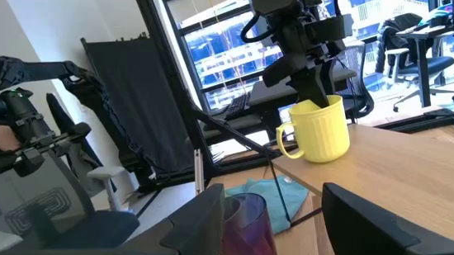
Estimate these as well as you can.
| tool tip to the yellow mug at [318, 123] along axis (cm) | 29.6 |
| the yellow mug at [318, 123] sideways correction (cm) | right 8.9 |
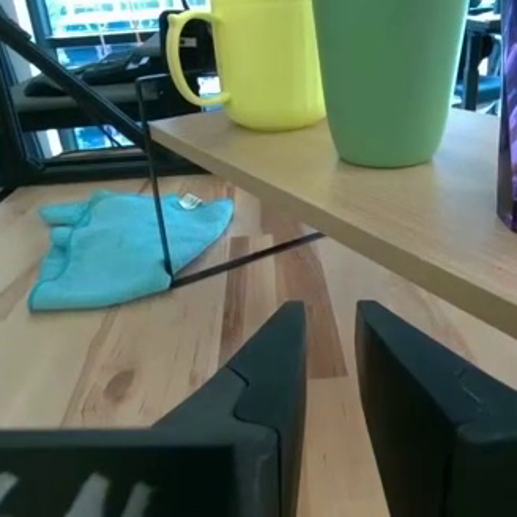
| tool tip to the yellow mug at [257, 18] along axis (cm) | 24.9 |
| the yellow mug at [257, 18] sideways correction (cm) | left 3.0 |
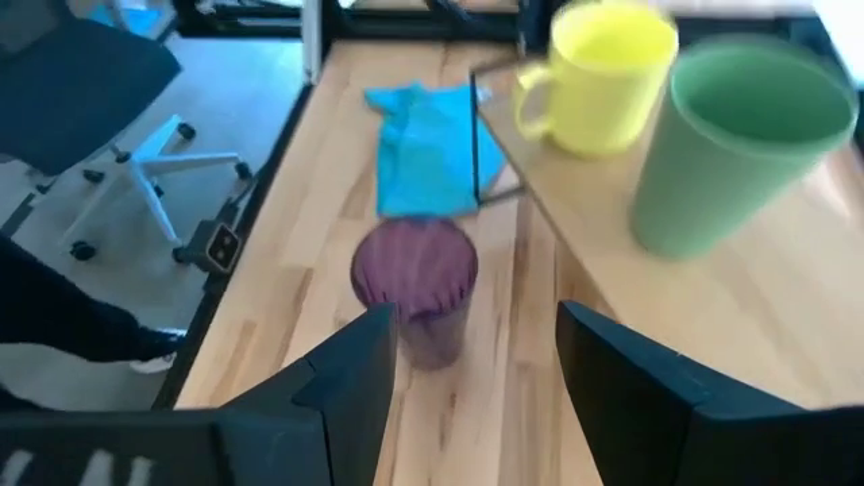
| tool tip to the yellow mug at [613, 46] along axis (cm) | 28.6 |
| the yellow mug at [613, 46] sideways correction (cm) | right 12.7 |
